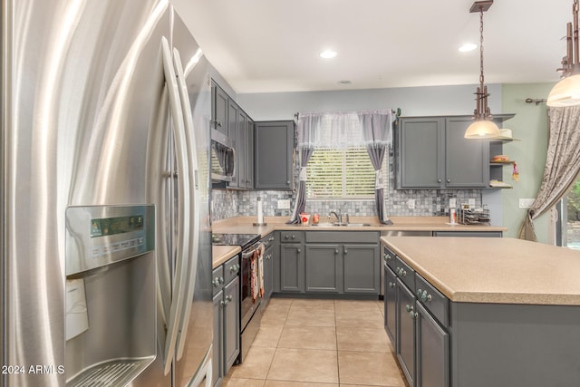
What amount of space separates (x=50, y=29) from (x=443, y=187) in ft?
14.8

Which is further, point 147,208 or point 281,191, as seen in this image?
point 281,191

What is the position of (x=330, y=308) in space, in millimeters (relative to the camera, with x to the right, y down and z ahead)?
(471, 1345, 3920)

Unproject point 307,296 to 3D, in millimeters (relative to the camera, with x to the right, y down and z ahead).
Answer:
(227, 1329, 4316)

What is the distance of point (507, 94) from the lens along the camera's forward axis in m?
4.62

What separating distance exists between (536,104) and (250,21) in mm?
4048

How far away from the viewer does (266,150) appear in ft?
15.2

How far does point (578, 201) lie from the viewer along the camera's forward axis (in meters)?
4.58

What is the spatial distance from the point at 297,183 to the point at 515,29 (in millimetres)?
2944

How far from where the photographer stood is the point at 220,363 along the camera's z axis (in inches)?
83.1

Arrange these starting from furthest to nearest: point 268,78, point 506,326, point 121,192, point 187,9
point 268,78
point 187,9
point 506,326
point 121,192

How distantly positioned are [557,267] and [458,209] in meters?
3.04

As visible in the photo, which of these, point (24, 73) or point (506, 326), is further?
point (506, 326)

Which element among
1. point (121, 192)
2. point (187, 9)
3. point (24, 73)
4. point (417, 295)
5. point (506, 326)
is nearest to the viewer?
point (24, 73)

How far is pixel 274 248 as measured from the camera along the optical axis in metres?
4.20

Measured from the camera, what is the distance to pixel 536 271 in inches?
63.5

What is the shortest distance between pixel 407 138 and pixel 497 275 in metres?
3.16

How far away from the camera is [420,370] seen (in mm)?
1804

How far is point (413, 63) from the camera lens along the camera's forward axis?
3900 mm

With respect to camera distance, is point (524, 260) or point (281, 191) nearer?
point (524, 260)

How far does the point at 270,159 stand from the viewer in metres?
4.64

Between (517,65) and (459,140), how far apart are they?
3.38ft

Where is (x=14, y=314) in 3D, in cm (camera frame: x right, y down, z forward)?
(-40, 18, 49)
